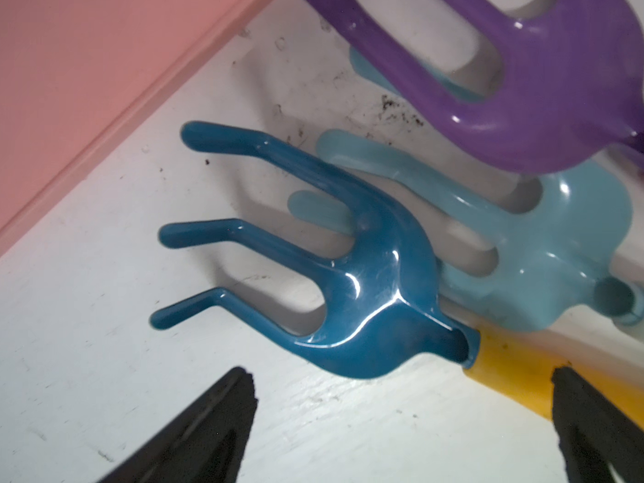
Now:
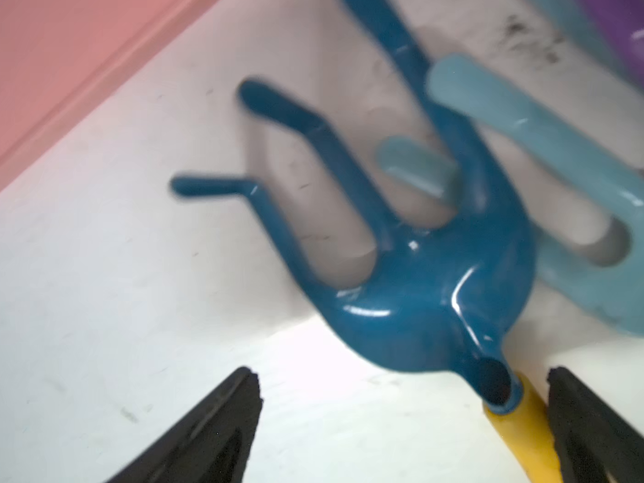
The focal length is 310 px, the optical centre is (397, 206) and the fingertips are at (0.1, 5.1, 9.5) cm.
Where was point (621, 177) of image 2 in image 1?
[480, 206]
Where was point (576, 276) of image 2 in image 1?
[464, 286]
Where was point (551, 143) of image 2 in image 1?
[425, 185]
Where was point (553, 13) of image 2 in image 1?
[401, 96]
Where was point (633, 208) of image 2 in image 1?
[493, 229]
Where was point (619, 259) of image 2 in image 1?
[492, 269]
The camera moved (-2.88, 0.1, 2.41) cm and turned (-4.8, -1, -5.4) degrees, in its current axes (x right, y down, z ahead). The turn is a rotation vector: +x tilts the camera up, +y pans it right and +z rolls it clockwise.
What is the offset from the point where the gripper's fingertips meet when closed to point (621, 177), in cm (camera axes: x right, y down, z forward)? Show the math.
In image 1: (480, 206)
Lens distortion: small
With the camera's turn undone = (480, 206) rotated by (4.8, 1, 5.4) degrees = (487, 188)
Parallax in x = 487 - 621 = -134 px
Pixels from centre = 487 - 397 = 90 px
Depth = (focal length × move right - pixels from centre × move ahead) / parallax = (310 × (-2.88) - 90 × 2.41) / (-134) = (-892.8 - 216.9) / (-134) = -1109.7 / (-134) = 8.3 cm
Right of the camera = (x - centre x) × depth / focal length = (621 - 397) × 8.3 / 310 = 6.0 cm
Down from the camera = (y - centre y) × depth / focal length = (177 - 206) × 8.3 / 310 = -0.8 cm
From the fingertips = (right, down, depth) - fingertips = (6.0, -0.8, 8.3) - (0.1, 5.1, 9.5) = (5.9, -5.9, -1.2) cm
If I closed now, would that point be between the fingertips? no
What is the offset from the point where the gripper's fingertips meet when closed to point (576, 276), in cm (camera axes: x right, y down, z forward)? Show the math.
In image 1: (464, 286)
Lens distortion: small
With the camera's turn undone = (464, 286) rotated by (4.8, 1, 5.4) degrees = (462, 265)
Parallax in x = 462 - 576 = -114 px
Pixels from centre = 462 - 397 = 65 px
Depth = (focal length × move right - pixels from centre × move ahead) / parallax = (310 × (-2.88) - 65 × 2.41) / (-114) = (-892.8 - 156.65) / (-114) = -1049.45 / (-114) = 9.2 cm
Right of the camera ≈ 5.3 cm
Down from the camera ≈ 1.9 cm
From the fingertips = (right, down, depth) - fingertips = (5.3, 1.9, 9.2) - (0.1, 5.1, 9.5) = (5.2, -3.2, -0.3) cm
If I closed now, would that point be between the fingertips? no
